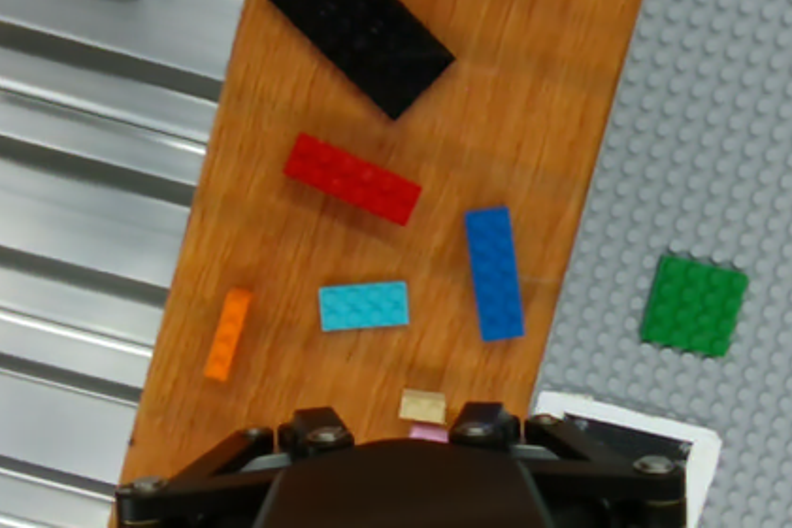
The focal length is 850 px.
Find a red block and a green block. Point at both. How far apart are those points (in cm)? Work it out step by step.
Red block: at (353, 180), depth ≈ 30.1 cm
Green block: at (693, 304), depth ≈ 31.2 cm
Gap across the image ≈ 13.2 cm
Depth gap = 31.2 - 30.1 = 1.1 cm
Distance = √(gap across the image² + depth gap²) = √(13.2² + 1.1²) = 13.2 cm
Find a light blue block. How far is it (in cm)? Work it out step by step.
Position in the image: (364, 304)
Edge pixels: (319, 309), (407, 302)
Apparent size = √((407 - 319)² + (309 - 302)²) = 88 px
Physical size ≈ 3.3 cm
Distance = focal length × physical size / apparent size = 850 × 3.3 / 88 = 31.9 cm
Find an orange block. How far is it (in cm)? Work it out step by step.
Position in the image: (229, 334)
Edge pixels: (214, 380), (241, 290)
Apparent size = √((241 - 214)² + (380 - 290)²) = 94 px
Physical size ≈ 3.5 cm
Distance = focal length × physical size / apparent size = 850 × 3.5 / 94 = 31.6 cm
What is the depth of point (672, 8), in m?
0.300
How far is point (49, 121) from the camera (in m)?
0.308
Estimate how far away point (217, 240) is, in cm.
31.3
